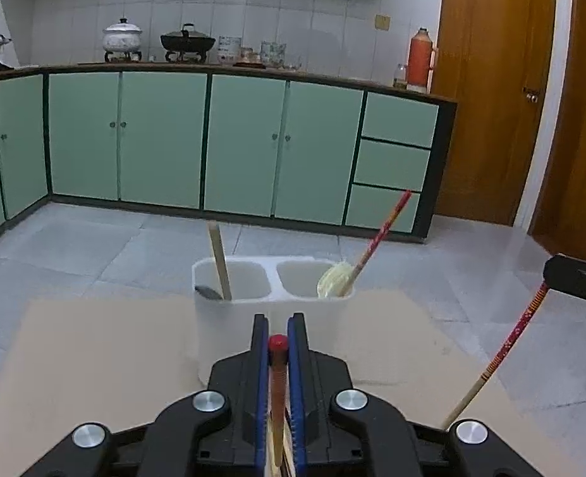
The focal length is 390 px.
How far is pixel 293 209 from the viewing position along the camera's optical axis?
193.9 centimetres

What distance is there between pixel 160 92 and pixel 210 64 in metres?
0.272

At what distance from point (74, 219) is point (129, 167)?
1.325 feet

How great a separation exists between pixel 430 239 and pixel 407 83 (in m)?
0.876

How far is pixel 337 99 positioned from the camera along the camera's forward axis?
169.7 cm

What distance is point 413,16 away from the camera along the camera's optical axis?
6.467 feet

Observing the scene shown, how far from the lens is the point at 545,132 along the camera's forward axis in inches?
86.69

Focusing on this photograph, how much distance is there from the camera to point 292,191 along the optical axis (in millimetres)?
1897

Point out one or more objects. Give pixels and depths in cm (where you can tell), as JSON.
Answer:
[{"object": "pale spoon", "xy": [335, 280], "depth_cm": 38.7}, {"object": "tan cardboard mat", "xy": [88, 364], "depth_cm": 36.6}, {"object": "red chopstick", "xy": [385, 229]}, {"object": "white two-compartment utensil holder", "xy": [274, 320]}, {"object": "red-tipped chopstick", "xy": [277, 383]}, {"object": "wooden-handled utensil", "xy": [220, 260]}]

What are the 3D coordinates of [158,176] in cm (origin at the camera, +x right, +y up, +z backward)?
(-68.3, 31.1, -187.3)

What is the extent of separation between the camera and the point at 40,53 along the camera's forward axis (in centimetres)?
201.1

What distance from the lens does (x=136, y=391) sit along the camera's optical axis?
351mm

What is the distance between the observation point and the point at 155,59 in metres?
2.082

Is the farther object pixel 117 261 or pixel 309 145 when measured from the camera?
pixel 309 145

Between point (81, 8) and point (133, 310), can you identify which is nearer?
point (133, 310)

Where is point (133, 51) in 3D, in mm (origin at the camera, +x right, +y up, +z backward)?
(-868, 1019, -1814)

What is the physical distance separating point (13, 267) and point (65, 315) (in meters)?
1.231

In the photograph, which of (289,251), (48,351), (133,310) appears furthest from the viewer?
(289,251)
